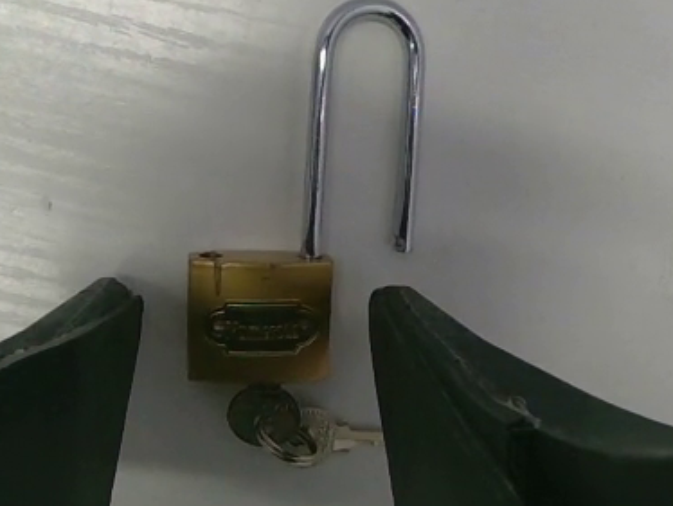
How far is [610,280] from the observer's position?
0.172 metres

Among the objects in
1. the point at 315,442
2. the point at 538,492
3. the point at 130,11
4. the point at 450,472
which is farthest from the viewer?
the point at 315,442

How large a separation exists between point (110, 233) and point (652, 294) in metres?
0.126

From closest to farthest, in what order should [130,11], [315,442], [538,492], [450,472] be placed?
[538,492]
[450,472]
[130,11]
[315,442]

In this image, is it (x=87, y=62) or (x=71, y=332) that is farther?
(x=87, y=62)

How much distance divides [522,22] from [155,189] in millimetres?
88

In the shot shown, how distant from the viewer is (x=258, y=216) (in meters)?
0.153

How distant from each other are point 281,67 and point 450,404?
0.084 metres

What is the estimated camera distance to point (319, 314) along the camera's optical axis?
148 mm

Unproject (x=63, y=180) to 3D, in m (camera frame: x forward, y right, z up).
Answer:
(0.144, -0.058, 0.015)

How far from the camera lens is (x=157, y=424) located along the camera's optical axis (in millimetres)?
158

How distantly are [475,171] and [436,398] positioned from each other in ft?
0.242

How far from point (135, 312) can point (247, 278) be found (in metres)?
0.026

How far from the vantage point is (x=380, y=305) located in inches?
5.59

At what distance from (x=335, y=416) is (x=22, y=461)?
0.093m

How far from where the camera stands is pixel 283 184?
15.3 cm

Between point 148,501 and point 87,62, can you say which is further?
point 148,501

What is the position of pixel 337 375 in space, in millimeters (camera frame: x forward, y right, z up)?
(163, 0, -28)

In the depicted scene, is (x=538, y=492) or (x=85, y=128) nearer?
(x=538, y=492)

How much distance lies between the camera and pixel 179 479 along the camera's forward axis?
0.162 metres

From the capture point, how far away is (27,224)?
145 millimetres

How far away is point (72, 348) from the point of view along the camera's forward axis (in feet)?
0.331

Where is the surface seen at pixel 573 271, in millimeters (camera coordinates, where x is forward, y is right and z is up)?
(170, 54, -4)
